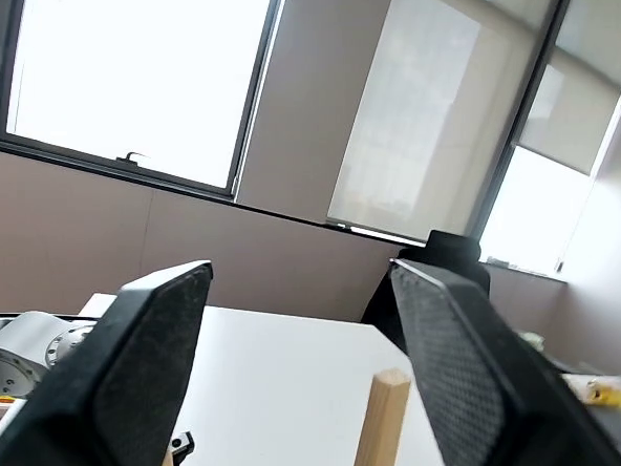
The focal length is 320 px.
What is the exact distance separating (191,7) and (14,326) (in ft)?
4.174

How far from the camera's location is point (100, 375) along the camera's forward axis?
53 millimetres

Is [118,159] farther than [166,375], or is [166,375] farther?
[118,159]

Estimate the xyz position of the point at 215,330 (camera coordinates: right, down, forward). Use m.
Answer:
(-0.209, 0.215, 0.695)

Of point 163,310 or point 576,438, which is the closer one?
point 576,438

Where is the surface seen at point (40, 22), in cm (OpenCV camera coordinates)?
(-88.1, -68.7, 105.8)

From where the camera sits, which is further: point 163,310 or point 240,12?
point 240,12

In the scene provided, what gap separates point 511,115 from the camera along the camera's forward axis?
5.670 feet

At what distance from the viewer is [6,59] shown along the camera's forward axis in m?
1.045

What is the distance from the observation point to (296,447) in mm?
440

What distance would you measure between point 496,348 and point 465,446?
0.022 meters

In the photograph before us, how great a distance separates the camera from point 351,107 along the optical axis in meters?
1.335

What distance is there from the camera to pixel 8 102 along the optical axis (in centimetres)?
107.6

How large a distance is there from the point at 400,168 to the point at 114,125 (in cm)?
121.7

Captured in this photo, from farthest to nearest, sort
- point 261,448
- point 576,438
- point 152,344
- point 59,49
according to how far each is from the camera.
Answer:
1. point 59,49
2. point 261,448
3. point 152,344
4. point 576,438

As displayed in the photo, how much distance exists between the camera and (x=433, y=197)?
1682 millimetres

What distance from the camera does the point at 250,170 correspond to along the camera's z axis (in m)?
1.274

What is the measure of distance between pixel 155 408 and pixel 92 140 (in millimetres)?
1403

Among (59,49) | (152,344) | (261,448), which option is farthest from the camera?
(59,49)

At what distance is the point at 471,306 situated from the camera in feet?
0.221

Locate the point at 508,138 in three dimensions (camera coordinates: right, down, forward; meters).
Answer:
(1.069, -0.511, 1.747)

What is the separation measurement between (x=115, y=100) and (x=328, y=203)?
0.880 metres

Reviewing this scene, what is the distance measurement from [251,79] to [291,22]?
0.792 feet
